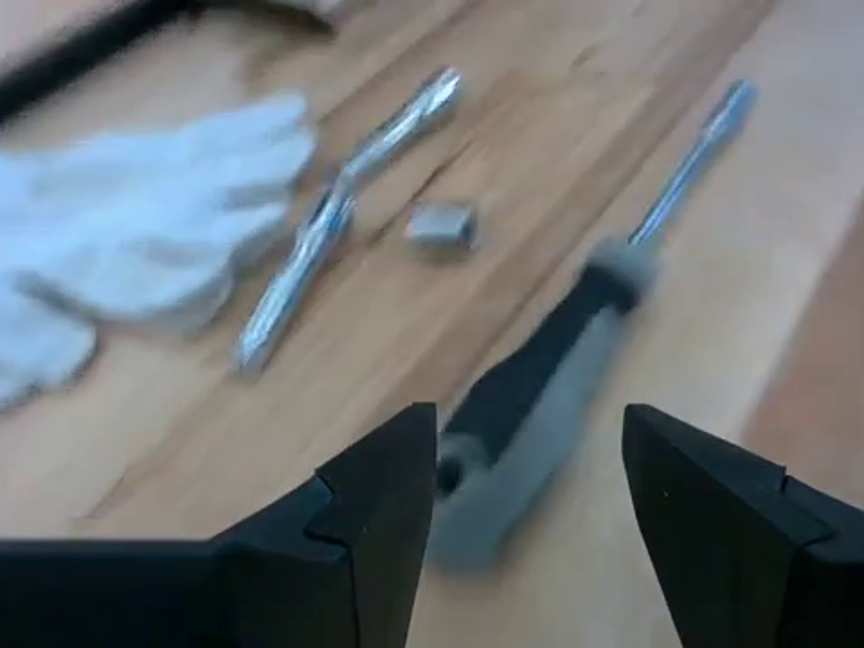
**Question:** Should a hand pushing the white glove toward the gripper rest on its right side, camera's view?
**Answer:** No

**Question:** Which edge of the photo, right or left, is the white glove nearer to?
**Answer:** Left

